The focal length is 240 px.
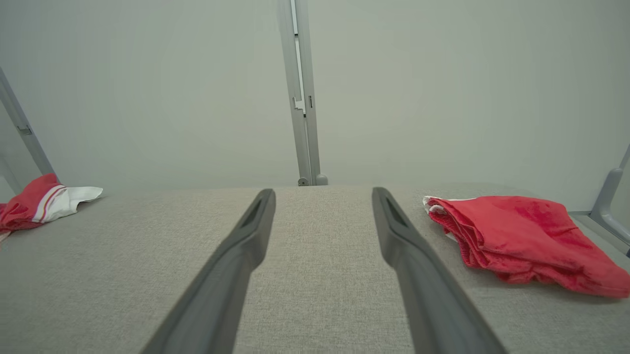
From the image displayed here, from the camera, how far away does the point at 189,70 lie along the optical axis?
0.67 metres

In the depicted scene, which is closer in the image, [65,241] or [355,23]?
[65,241]

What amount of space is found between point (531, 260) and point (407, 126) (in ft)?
1.68

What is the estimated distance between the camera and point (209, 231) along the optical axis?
0.34 metres

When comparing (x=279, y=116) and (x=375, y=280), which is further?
(x=279, y=116)

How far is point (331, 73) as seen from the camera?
2.136 ft

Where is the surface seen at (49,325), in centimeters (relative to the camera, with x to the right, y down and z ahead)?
(-26.2, 14.9, 22.3)

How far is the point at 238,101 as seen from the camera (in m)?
0.69

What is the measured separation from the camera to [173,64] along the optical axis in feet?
2.19

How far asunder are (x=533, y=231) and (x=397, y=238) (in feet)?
0.89

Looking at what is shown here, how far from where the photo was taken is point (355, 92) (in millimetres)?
661

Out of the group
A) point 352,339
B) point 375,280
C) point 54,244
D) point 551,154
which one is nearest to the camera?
point 352,339

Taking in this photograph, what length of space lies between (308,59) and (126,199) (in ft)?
1.77

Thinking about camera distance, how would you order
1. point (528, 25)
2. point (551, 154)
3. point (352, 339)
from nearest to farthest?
point (352, 339) → point (528, 25) → point (551, 154)

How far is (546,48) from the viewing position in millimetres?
569

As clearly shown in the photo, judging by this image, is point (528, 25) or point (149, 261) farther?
point (528, 25)

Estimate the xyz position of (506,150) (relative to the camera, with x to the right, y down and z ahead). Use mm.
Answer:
(550, -73, 675)

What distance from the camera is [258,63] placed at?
654 millimetres

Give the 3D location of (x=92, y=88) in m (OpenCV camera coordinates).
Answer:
(-0.663, -0.264, 0.702)

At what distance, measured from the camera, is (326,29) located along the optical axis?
2.023ft

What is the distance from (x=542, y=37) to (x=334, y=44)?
1.673ft

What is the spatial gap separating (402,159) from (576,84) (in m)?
0.48

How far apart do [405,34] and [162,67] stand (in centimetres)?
66.5
